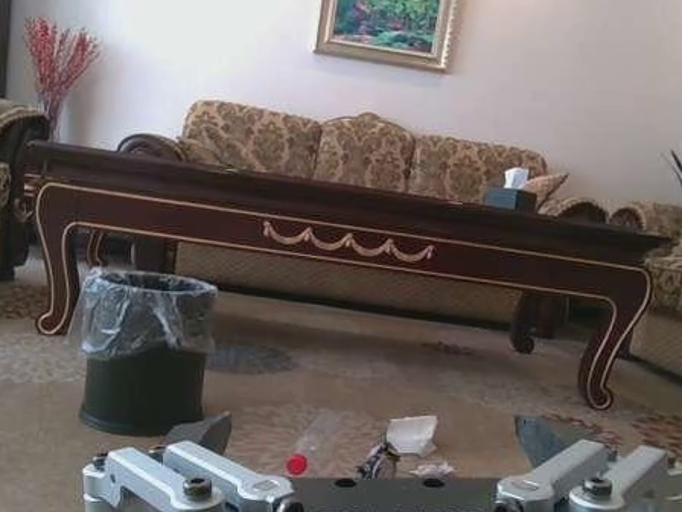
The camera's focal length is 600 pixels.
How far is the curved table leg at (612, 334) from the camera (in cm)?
164.7
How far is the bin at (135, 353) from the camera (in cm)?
103.9
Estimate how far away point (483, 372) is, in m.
1.913
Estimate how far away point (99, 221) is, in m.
1.543
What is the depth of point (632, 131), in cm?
359.7
